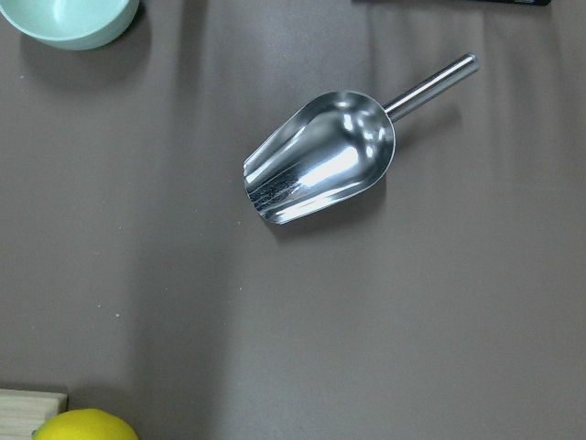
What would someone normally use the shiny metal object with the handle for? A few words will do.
Scooping dry goods or ice
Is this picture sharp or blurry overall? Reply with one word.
Sharp
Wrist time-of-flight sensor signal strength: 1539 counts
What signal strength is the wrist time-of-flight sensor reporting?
The wrist time-of-flight sensor reports a signal strength of 1539 counts.
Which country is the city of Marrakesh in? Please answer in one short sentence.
Marrakesh is in Morocco.
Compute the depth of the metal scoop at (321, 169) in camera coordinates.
Looks like 39.0cm.
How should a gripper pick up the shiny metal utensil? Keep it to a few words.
Grip it firmly by the handle
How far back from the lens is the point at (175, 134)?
42.2cm from the camera.
